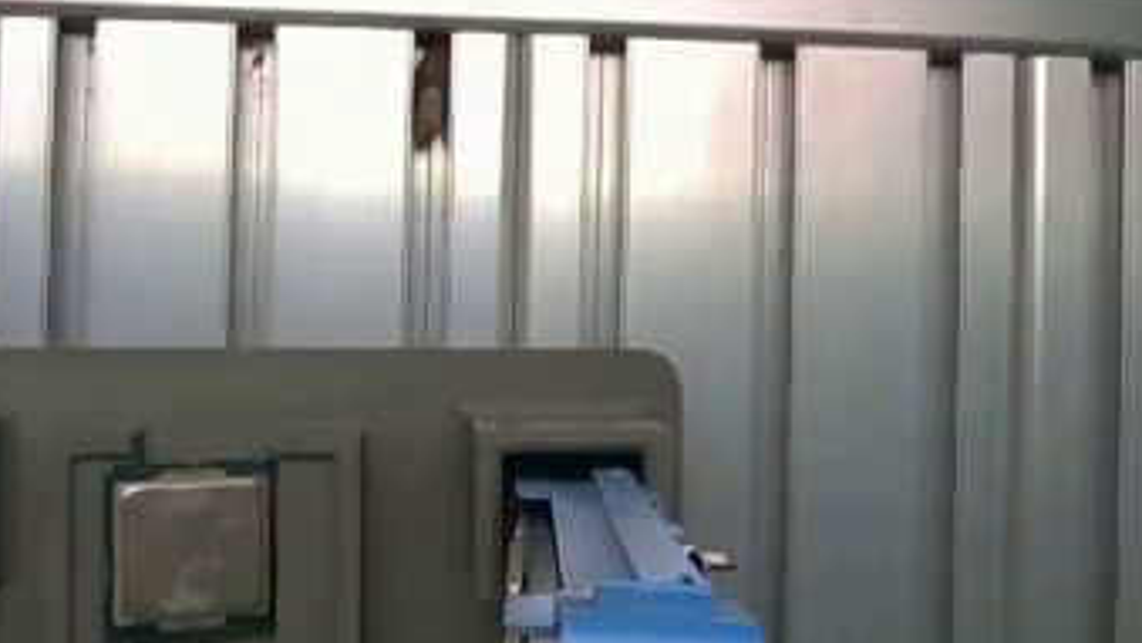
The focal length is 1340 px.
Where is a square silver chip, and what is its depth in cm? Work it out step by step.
Location: (193, 526)
Endpoints: (190, 469), (190, 631)
Apparent size = 631 − 469 = 162 px
Actual size ≈ 3.4 cm
Distance from the camera = focal length × actual size ÷ apparent size = 1340 × 3.4 ÷ 162 = 28.1 cm
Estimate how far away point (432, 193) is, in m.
0.307
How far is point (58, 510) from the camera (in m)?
0.278
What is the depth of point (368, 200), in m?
0.303
